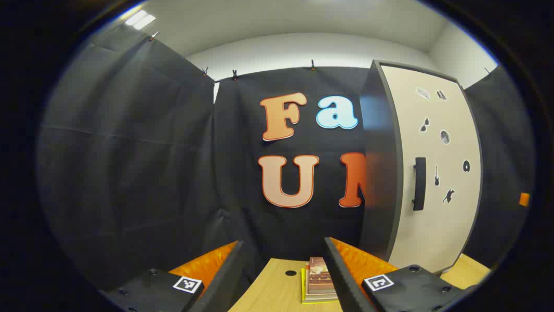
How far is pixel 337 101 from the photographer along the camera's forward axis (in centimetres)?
88.1

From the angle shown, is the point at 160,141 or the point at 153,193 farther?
the point at 160,141

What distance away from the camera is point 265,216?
906mm

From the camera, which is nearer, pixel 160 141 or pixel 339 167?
pixel 160 141

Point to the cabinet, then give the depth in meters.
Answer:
(418, 169), 0.286 meters

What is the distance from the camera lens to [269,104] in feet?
3.217

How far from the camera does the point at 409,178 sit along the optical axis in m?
0.319

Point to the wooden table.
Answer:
(268,310)

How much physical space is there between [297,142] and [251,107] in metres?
0.392

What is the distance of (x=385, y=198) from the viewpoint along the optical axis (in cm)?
40.4

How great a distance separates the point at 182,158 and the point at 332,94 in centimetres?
91.1

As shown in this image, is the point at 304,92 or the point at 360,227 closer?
the point at 360,227

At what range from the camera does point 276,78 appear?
1011 millimetres

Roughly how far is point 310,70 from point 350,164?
29.50 inches

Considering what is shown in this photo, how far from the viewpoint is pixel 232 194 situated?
932 millimetres

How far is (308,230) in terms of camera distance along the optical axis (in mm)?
817

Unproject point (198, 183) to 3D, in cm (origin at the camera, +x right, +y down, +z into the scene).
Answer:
(-41.3, 15.9, 79.6)

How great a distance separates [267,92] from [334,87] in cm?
42.0

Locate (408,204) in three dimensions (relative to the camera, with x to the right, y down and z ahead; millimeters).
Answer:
(335, 133, 311)
